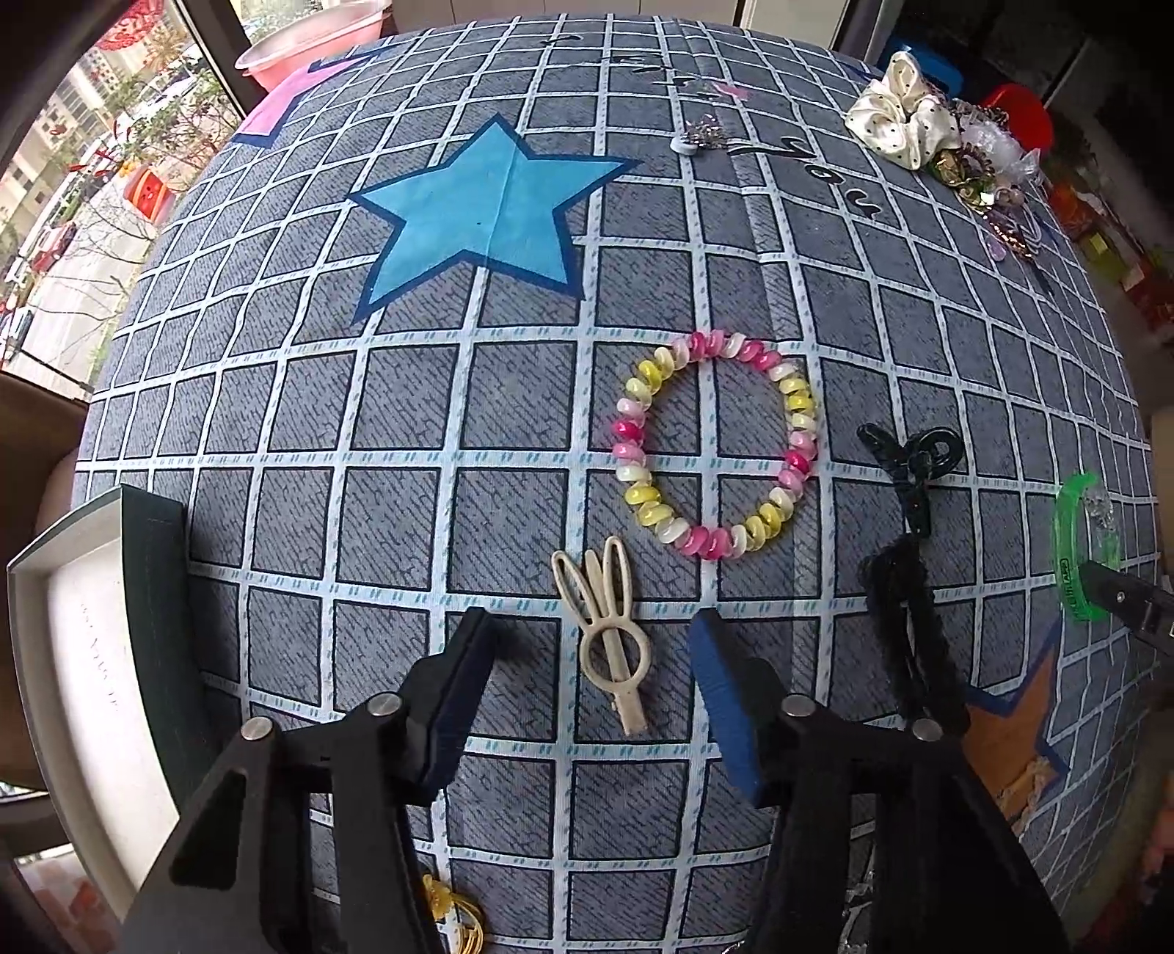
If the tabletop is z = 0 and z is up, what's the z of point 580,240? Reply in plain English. Its height is 0.0 centimetres.
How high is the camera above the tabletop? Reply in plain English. It's 12.9 centimetres up.
